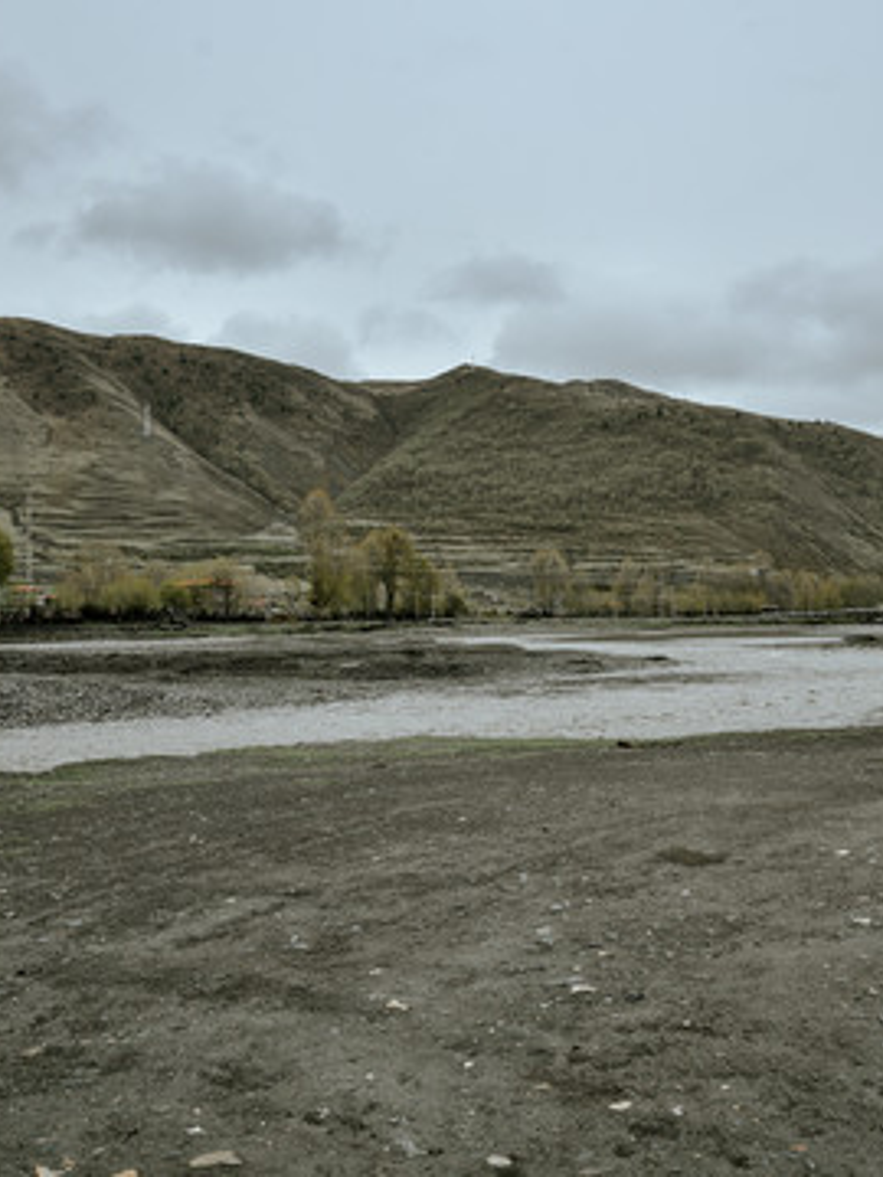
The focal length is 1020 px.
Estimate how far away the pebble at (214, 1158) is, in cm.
515.2
